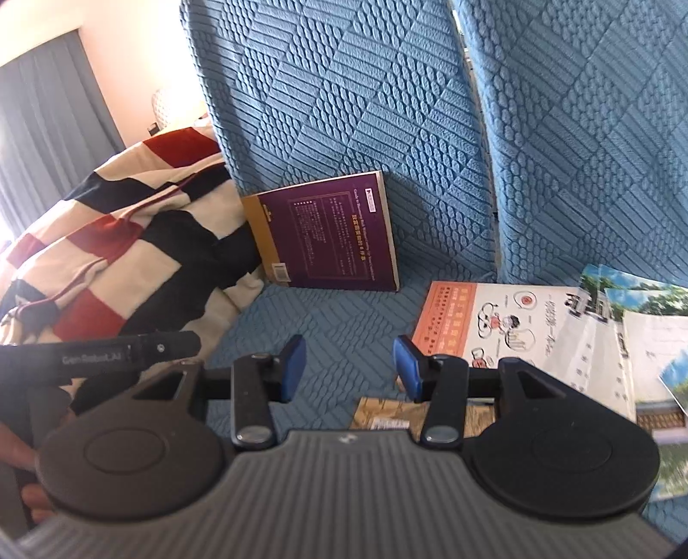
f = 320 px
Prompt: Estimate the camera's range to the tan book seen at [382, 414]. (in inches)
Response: 10.7 inches

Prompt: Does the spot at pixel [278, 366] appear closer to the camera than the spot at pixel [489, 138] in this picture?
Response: yes

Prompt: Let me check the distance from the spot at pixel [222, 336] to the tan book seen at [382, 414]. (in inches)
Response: 11.0 inches

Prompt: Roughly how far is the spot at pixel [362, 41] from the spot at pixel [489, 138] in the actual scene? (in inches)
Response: 6.5 inches

